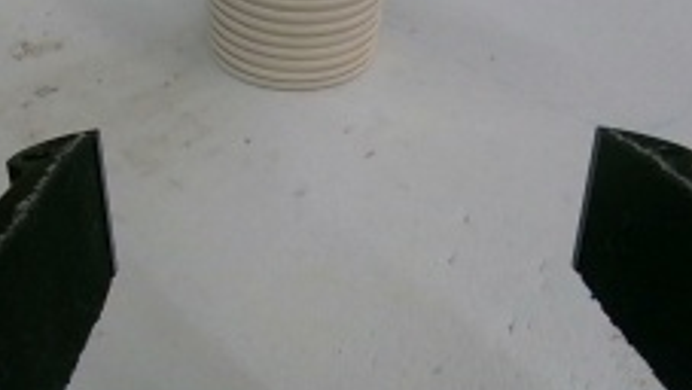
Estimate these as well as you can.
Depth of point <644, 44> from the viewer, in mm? 311 mm
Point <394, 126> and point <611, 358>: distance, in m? 0.109 m
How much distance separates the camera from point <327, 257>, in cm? 20.3 cm
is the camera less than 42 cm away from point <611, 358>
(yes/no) Yes
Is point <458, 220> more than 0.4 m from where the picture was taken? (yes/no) No
